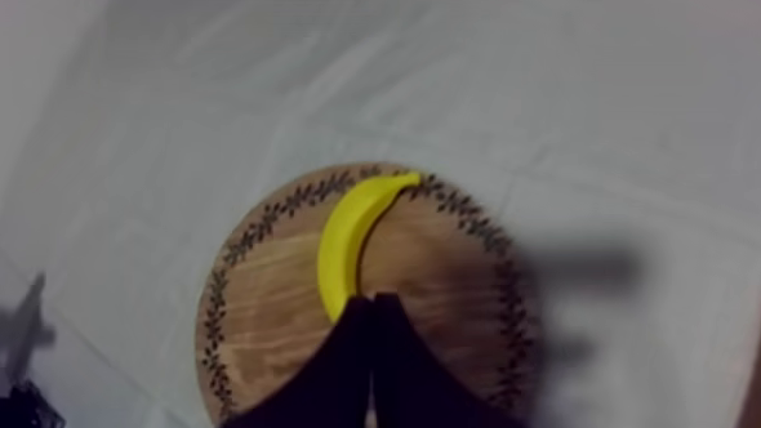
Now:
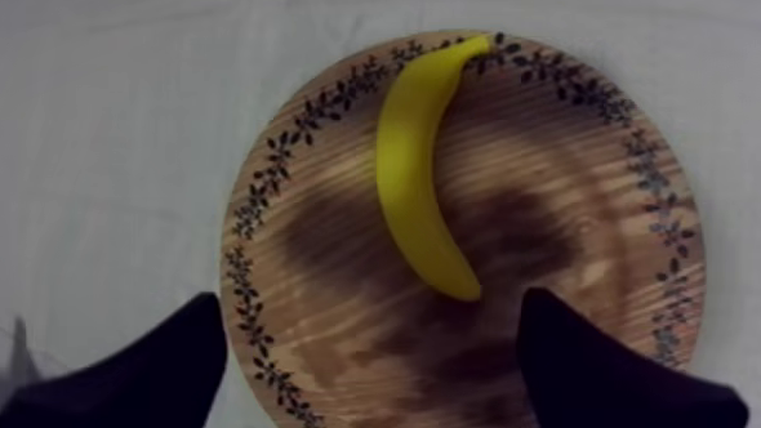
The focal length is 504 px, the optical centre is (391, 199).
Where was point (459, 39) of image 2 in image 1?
[405, 172]
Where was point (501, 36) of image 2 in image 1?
[433, 176]
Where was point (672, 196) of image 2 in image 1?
[522, 312]
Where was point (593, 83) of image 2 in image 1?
[486, 221]
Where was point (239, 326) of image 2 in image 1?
[204, 323]
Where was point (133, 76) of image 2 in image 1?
[193, 133]
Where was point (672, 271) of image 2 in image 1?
[510, 366]
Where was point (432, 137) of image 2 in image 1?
[364, 230]
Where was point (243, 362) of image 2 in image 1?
[197, 349]
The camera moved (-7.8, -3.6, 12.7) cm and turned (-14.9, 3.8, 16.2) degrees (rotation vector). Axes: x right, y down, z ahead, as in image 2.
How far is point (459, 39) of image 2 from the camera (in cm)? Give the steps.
Match in image 1: (405, 172)
Lens distortion: too large to triangulate
Estimated depth ≈ 28.6 cm
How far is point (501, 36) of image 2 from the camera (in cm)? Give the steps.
Match in image 1: (433, 176)
Lens distortion: too large to triangulate
Estimated depth ≈ 27.8 cm
